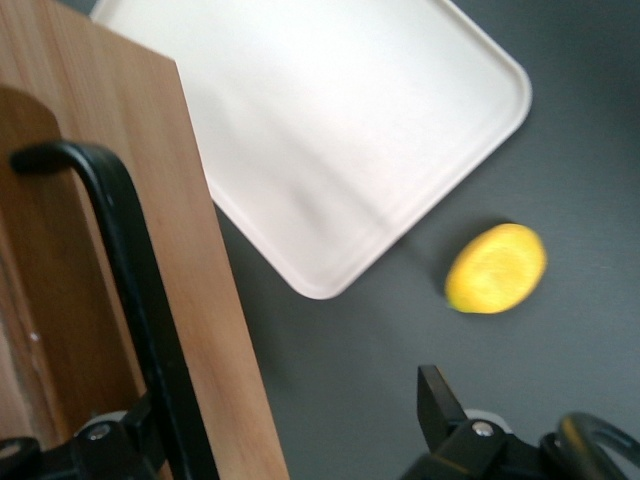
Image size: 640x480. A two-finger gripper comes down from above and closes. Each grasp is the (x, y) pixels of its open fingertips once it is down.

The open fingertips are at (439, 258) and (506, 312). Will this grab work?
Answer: Yes

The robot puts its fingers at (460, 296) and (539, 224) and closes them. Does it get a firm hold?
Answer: No

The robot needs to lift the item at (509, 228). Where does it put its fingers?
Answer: [[450, 238], [522, 303]]

